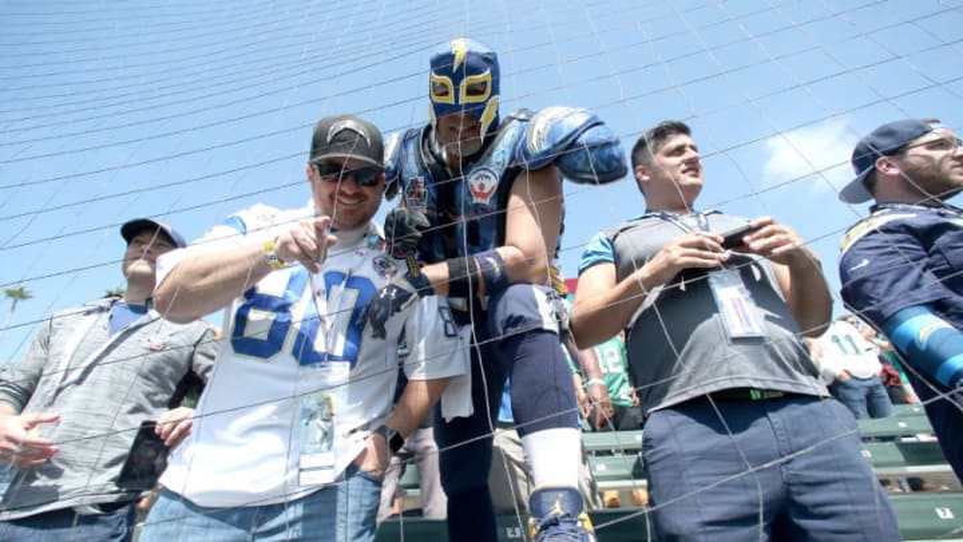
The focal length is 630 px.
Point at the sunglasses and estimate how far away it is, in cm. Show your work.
Position in the image: (344, 173)
Edges: (312, 166), (380, 177)
Size in the image = sqrt((380 - 312)^2 + (177 - 166)^2) = 69 px
Real size: about 14.0 cm
Depth = focal length * real size / size in the image = 630 * 14.0 / 69 = 127.8 cm
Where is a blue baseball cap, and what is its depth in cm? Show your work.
Position in the image: (878, 149)
Edges: (839, 197), (912, 119)
Size in the image = sqrt((912 - 839)^2 + (197 - 119)^2) = 107 px
Real size: about 25.5 cm
Depth = focal length * real size / size in the image = 630 * 25.5 / 107 = 150.1 cm
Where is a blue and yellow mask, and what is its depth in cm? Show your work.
Position in the image: (466, 82)
Edges: (452, 40), (483, 134)
Size in the image = sqrt((483 - 452)^2 + (134 - 40)^2) = 99 px
Real size: about 22.5 cm
Depth = focal length * real size / size in the image = 630 * 22.5 / 99 = 143.2 cm
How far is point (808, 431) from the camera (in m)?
1.088
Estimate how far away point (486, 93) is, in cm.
145.0
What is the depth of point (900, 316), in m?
1.206
